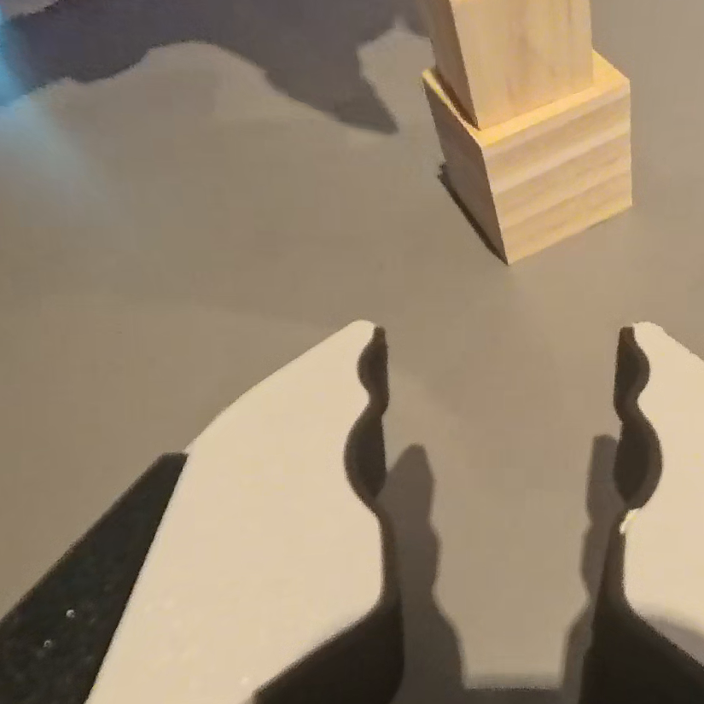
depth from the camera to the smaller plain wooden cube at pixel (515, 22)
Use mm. 184 mm
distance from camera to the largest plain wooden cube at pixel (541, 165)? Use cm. 21.1 cm
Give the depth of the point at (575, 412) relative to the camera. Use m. 0.194 m
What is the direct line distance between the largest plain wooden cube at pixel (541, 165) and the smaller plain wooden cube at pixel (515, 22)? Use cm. 4.3 cm
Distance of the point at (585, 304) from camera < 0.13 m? No
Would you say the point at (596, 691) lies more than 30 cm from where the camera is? No
